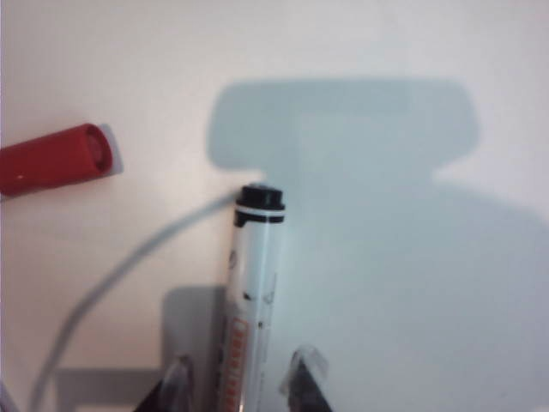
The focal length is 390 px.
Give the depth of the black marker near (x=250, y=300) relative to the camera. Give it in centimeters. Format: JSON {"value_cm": 11.5}
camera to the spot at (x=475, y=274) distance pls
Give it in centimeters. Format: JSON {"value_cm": 12.9}
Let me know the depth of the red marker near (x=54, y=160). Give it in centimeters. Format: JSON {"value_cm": 11.2}
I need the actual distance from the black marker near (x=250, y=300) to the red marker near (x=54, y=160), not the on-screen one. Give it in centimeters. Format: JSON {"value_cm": 6.9}
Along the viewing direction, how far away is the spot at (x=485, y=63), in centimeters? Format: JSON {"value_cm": 12.0}
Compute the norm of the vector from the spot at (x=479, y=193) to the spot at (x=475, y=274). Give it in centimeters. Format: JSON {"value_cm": 2.7}
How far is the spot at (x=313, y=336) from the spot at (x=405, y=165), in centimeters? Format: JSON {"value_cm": 6.4}
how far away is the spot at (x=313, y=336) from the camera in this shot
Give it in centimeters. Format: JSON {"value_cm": 13.2}
